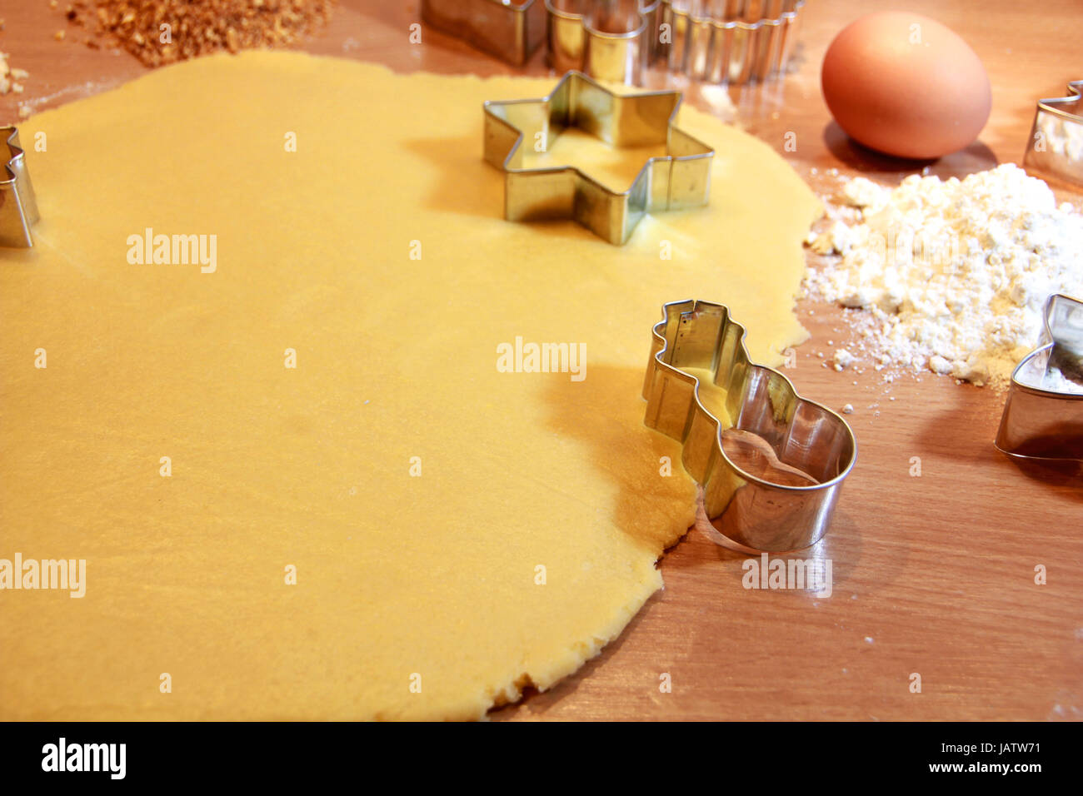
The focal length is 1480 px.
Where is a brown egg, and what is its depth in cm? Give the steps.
Location: (905, 85)
Edges: (827, 52), (988, 117)
Apparent span = √((988 − 827)² + (117 − 52)²) = 174 px
Real span ≈ 5.2 cm
Distance = focal length × real span ÷ apparent span = 1480 × 5.2 ÷ 174 = 44.2 cm
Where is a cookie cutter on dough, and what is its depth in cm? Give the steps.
Location: (751, 435)
Edges: (663, 309), (819, 539)
Apparent span = √((819 − 663)² + (539 − 309)²) = 278 px
Real span ≈ 6.8 cm
Distance = focal length × real span ÷ apparent span = 1480 × 6.8 ÷ 278 = 36.2 cm
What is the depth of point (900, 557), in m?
0.346
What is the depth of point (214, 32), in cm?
50.9
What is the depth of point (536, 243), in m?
0.424
